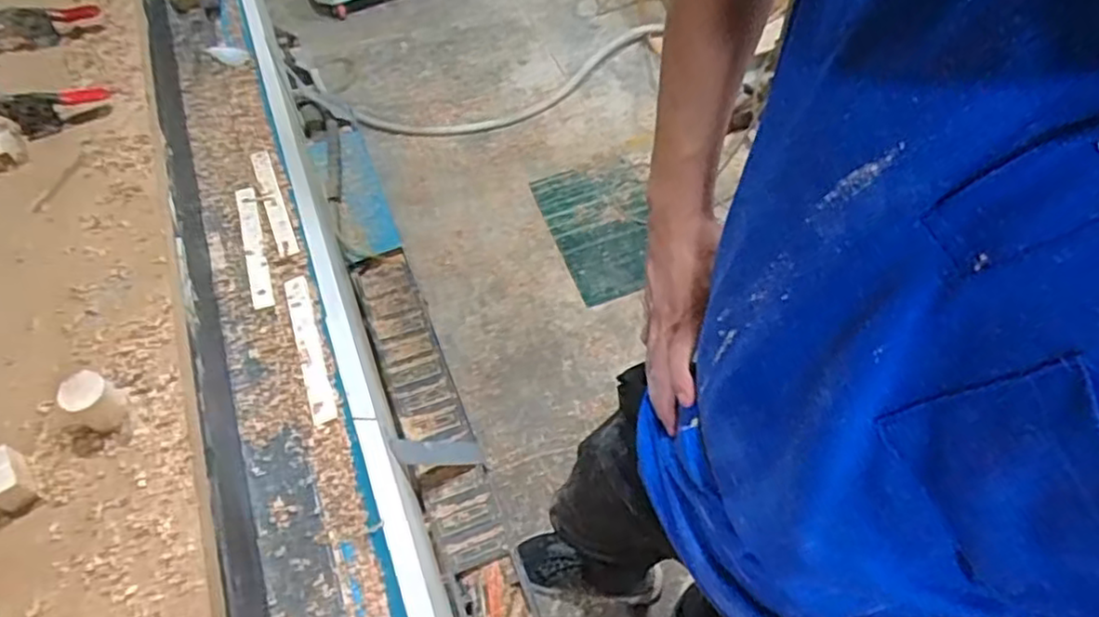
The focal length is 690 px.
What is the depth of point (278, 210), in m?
0.89
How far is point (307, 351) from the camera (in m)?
0.77
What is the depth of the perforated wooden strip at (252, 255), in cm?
86.2
